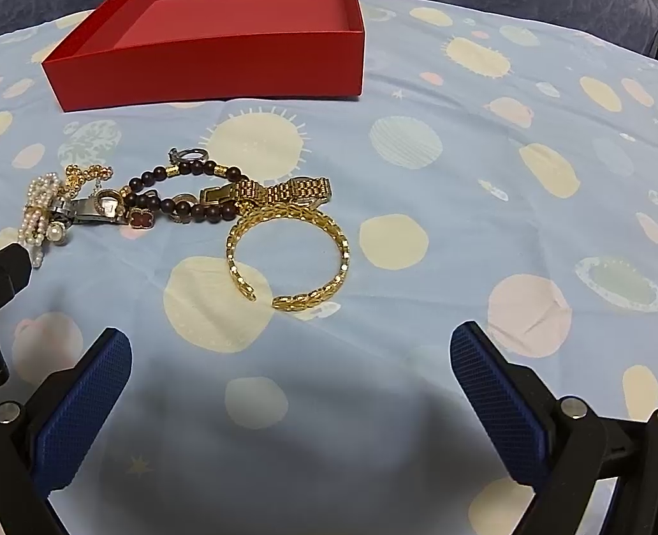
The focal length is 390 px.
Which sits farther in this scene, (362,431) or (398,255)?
(398,255)

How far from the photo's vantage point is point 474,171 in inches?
8.75

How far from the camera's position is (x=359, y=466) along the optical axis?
0.14 m

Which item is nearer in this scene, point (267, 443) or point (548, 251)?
point (267, 443)

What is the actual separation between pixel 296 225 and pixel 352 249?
0.03m

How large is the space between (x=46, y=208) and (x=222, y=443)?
0.517 feet

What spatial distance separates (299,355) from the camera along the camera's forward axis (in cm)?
16.1

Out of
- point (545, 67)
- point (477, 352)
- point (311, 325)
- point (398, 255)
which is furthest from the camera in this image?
point (545, 67)

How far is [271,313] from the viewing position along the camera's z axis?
0.17 m

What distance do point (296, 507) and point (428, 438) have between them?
0.188ft

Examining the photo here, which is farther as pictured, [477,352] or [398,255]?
[398,255]

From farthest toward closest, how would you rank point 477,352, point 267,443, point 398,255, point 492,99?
1. point 492,99
2. point 398,255
3. point 267,443
4. point 477,352

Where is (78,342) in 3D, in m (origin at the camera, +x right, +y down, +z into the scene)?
(-0.115, 0.039, 0.155)

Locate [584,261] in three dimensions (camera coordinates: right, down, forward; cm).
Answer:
(14.7, 0.2, 19.1)

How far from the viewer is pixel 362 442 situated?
144mm

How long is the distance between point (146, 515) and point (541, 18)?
1028mm

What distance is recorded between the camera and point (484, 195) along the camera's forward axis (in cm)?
21.3

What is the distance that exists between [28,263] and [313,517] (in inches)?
5.92

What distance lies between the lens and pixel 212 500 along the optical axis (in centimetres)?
12.7

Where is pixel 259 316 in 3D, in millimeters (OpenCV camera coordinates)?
(-30, 22, 169)

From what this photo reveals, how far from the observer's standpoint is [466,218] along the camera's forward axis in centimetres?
20.4

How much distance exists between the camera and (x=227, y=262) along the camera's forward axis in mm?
183

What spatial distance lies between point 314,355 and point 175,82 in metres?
0.20
